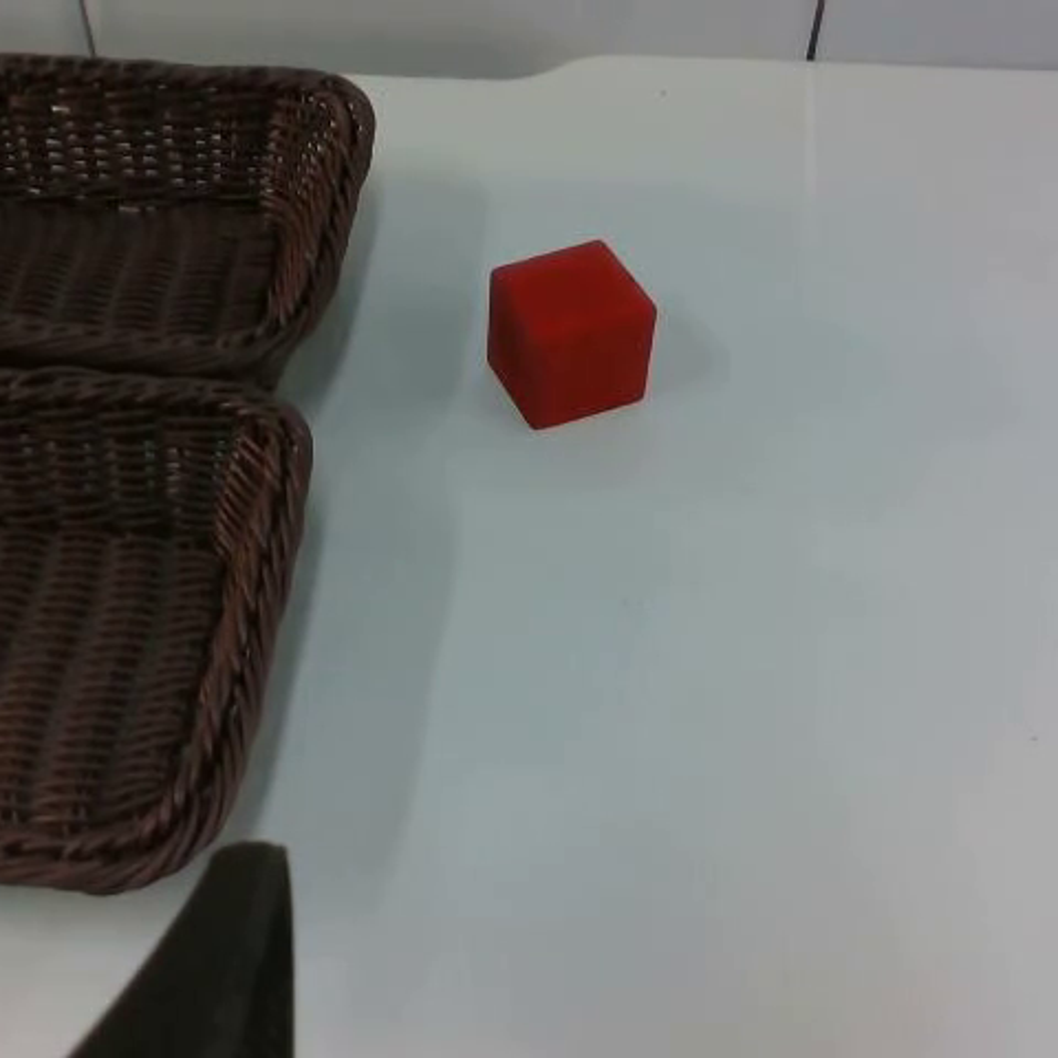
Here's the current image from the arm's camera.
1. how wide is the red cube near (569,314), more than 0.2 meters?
No
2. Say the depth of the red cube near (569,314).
51.4 centimeters
